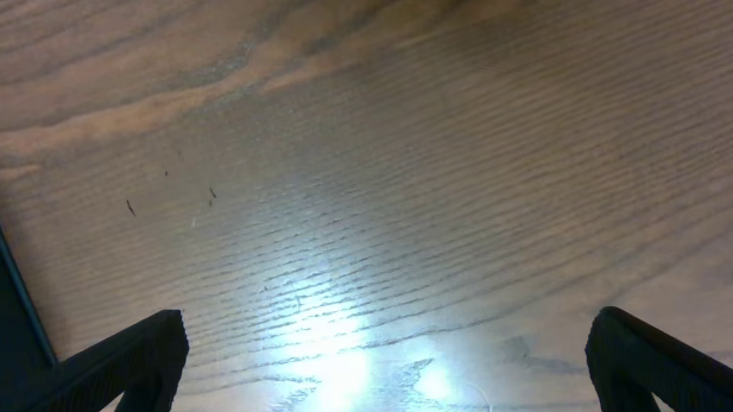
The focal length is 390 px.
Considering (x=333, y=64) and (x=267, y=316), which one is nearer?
(x=333, y=64)

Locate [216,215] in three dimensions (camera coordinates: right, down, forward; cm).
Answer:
(-8.7, 0.6, 22.4)

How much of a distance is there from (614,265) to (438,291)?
10.1cm

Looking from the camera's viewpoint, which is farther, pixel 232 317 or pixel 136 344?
pixel 232 317

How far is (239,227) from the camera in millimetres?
225

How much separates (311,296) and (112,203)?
13.0 centimetres

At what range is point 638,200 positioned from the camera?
0.21 meters

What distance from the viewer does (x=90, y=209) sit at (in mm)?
227

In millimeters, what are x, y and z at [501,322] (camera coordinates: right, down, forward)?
(81, 70, 231)

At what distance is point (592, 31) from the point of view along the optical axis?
7.61 inches

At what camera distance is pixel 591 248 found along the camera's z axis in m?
0.22

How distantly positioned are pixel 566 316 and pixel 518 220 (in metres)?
0.07

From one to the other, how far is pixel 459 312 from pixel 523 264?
4.7 cm

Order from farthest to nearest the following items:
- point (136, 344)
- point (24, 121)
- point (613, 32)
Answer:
point (24, 121)
point (613, 32)
point (136, 344)

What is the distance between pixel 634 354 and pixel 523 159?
154 mm

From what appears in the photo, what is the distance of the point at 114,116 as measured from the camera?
21.4 centimetres

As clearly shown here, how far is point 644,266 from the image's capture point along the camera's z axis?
21.9 centimetres

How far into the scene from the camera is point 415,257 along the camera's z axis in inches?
8.83

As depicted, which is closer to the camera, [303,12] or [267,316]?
[303,12]

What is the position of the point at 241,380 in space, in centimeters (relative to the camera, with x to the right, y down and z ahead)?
(-8.0, 11.3, 24.8)

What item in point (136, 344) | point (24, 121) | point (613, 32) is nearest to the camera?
point (136, 344)

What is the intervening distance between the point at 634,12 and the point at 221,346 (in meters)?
0.30

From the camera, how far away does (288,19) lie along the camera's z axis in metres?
0.20
